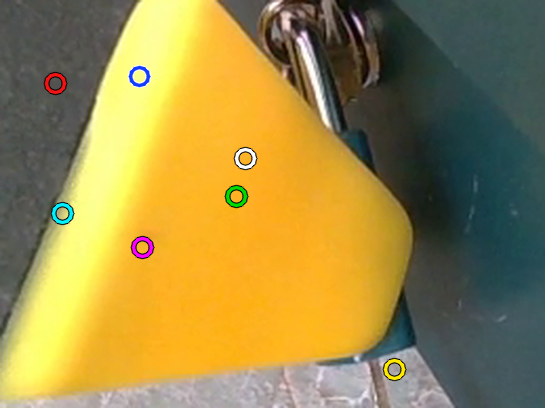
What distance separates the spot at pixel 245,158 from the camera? Maybe 7.0 centimetres.
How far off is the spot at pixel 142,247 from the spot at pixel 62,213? Estimated: 0.6 centimetres.
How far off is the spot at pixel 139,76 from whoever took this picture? It's about 6.5 centimetres away.
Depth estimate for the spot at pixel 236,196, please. It's 7.0 centimetres away.
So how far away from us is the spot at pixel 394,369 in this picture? I'd say 18.2 centimetres.
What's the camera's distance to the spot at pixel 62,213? Estimated at 6.4 centimetres.
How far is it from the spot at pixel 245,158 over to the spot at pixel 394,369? roughly 12.2 centimetres
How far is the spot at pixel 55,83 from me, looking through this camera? I'd estimate 6.4 centimetres.
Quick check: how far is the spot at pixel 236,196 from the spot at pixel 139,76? roughly 1.3 centimetres
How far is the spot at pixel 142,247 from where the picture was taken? Roughly 6.6 centimetres from the viewpoint.
